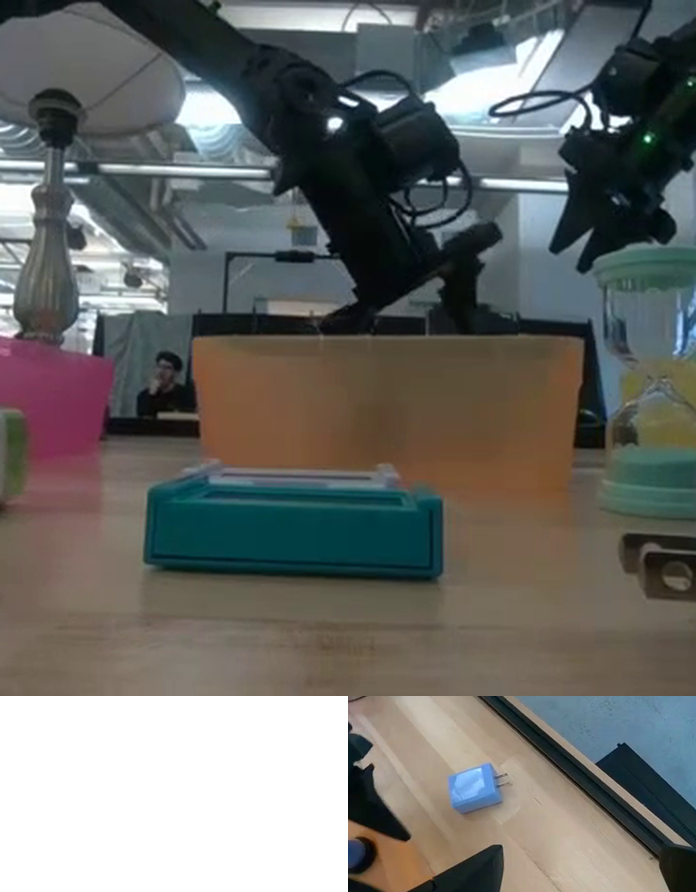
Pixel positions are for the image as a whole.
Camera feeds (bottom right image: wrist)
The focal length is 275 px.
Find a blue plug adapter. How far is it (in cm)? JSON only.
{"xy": [472, 790], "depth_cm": 32.3}
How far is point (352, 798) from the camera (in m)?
0.248
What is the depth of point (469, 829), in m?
0.334
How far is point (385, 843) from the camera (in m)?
0.340
